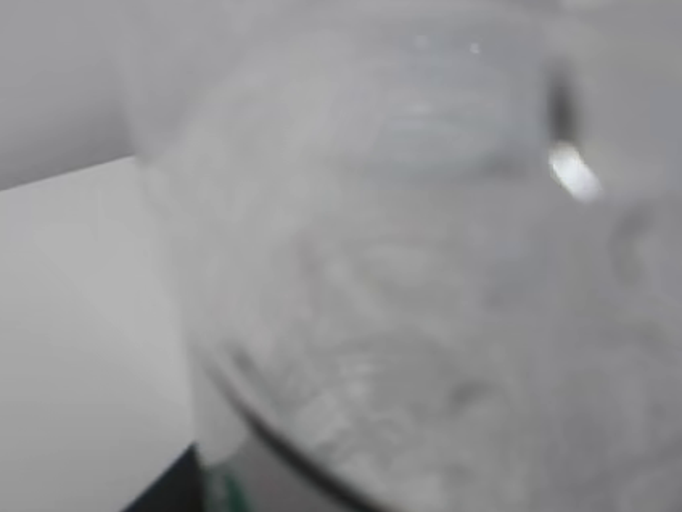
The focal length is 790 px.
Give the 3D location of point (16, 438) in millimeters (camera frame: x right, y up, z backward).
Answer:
(-99, -56, -254)

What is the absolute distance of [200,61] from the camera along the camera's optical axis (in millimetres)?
338

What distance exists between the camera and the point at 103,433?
25.7 cm

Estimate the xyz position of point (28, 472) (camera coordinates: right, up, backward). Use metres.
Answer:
(-0.092, -0.064, -0.244)

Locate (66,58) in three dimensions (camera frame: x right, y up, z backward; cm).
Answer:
(-12.6, 9.1, -37.6)

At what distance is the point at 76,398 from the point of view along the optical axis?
26.9 cm

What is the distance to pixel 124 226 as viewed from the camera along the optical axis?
0.354 m

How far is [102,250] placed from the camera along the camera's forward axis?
1.111ft

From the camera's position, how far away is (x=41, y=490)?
23.8 centimetres

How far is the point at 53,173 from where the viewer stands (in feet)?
1.322

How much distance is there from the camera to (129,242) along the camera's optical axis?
344 mm

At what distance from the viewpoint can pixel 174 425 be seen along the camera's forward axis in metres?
0.260

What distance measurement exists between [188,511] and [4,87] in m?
0.323

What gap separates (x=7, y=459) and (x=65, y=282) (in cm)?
8.8
